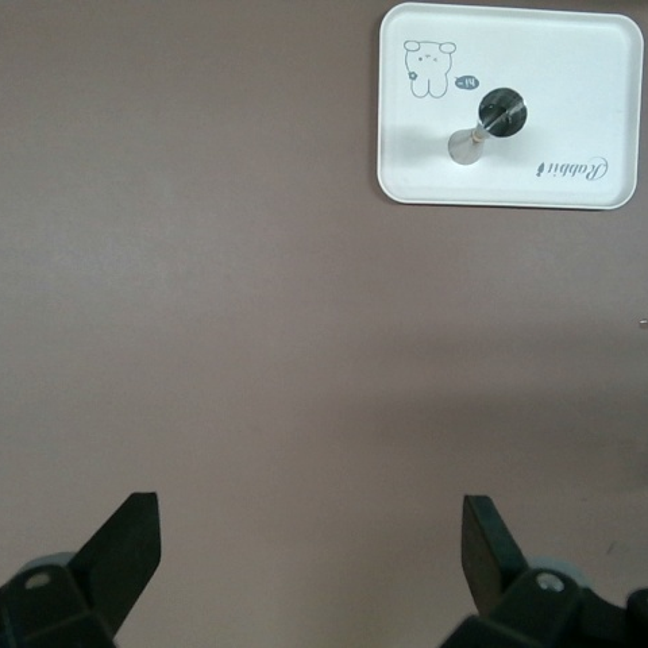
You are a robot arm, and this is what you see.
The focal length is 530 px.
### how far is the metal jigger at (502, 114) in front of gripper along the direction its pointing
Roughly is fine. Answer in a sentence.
The metal jigger at (502, 114) lies ahead of the gripper tips, along the gripper axis, by 345 millimeters.

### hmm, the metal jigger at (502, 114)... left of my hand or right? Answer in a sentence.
The lateral correction needed for the metal jigger at (502, 114) is to the right.

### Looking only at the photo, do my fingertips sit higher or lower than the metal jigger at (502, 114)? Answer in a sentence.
In the photo, the fingertips appear lower than the metal jigger at (502, 114).

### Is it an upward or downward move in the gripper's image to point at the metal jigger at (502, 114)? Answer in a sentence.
For the jaws to point directly at the metal jigger at (502, 114), the camera frame direction is up.

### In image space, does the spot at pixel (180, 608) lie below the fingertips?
Yes.

